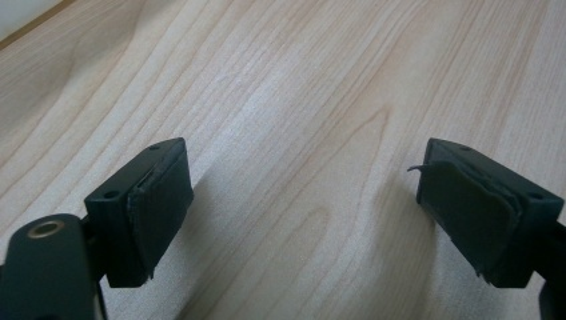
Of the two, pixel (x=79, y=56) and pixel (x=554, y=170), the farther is pixel (x=79, y=56).
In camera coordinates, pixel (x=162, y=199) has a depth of 0.073 meters.
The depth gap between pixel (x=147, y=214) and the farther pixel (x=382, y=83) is 0.056 meters.
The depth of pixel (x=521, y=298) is 0.088 meters.
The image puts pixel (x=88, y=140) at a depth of 0.110 meters.
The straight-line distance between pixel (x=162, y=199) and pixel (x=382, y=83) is 0.097 meters.
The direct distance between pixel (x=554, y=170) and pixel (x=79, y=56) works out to 0.197 meters.
